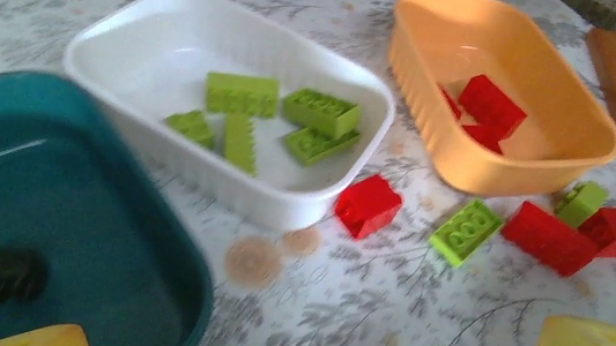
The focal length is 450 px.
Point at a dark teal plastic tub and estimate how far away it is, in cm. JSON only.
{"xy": [30, 167], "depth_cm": 33.9}
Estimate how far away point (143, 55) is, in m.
0.419
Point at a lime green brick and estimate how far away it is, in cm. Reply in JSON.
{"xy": [234, 92], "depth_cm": 38.9}
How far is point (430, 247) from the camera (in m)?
0.362
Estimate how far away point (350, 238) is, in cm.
35.5
